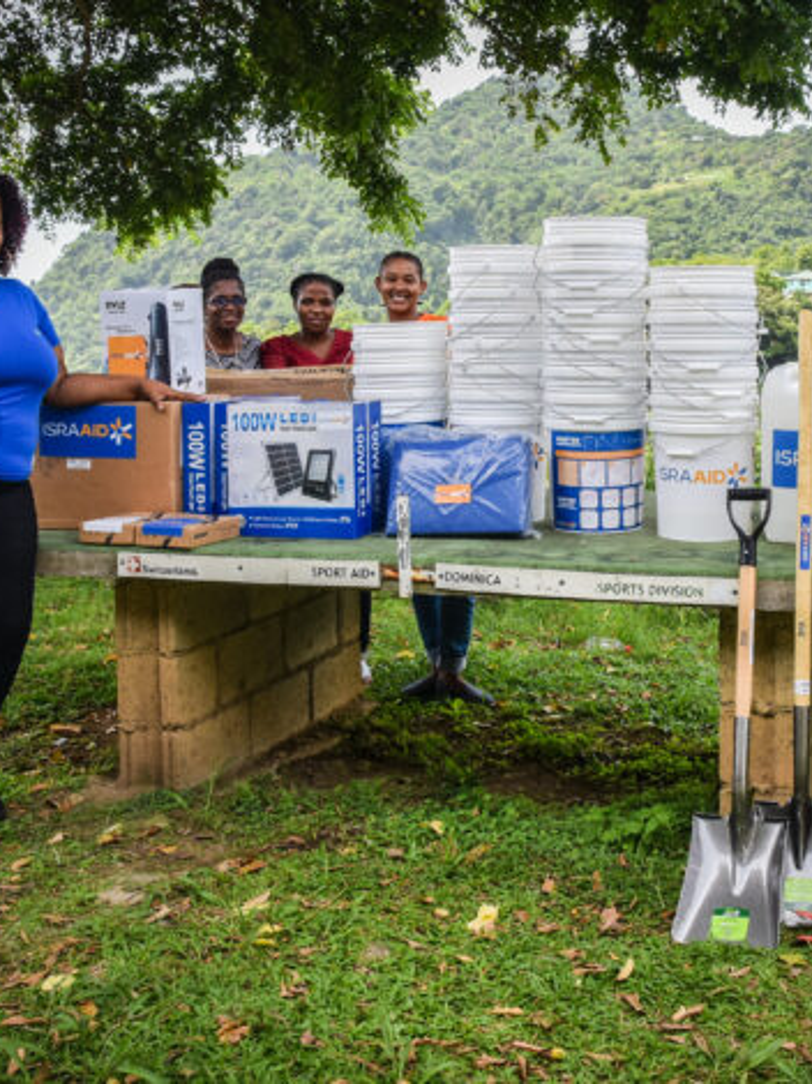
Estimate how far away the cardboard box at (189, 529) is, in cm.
417.6
